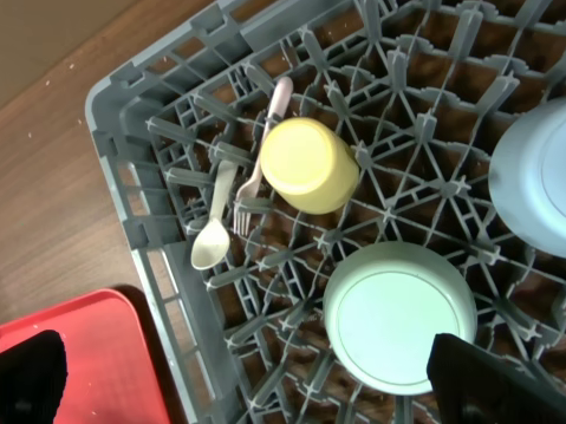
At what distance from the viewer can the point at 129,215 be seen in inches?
13.57

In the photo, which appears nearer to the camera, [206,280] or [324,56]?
[324,56]

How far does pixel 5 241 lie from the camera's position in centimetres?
52.3

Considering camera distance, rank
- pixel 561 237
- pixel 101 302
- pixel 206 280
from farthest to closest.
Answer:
pixel 101 302, pixel 206 280, pixel 561 237

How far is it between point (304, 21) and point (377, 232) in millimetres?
215

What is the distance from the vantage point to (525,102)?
337 mm

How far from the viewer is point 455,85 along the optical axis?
1.164 feet

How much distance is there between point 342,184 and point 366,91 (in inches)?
4.36

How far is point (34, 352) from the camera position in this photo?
3.02 inches

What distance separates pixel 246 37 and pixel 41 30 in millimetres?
275

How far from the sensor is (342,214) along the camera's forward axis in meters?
0.370

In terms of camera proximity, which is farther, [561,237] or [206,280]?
[206,280]

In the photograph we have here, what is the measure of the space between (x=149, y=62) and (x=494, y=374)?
35.6 cm

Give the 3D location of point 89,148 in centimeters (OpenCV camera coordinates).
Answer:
(-25.4, -8.4, 48.0)

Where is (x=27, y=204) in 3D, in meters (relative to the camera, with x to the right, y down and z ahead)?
(-0.363, -0.010, 0.511)

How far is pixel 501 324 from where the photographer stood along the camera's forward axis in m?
0.338

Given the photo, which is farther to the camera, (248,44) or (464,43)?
(248,44)

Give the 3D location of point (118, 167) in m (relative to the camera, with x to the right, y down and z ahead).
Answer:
(-0.160, -0.044, 0.360)

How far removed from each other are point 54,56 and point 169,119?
0.209 meters

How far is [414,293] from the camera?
27.8 cm

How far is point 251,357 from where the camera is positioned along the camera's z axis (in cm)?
40.8

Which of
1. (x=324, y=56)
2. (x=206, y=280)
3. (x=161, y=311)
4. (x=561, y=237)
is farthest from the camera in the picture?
(x=206, y=280)

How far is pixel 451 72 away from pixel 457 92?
0.061 ft
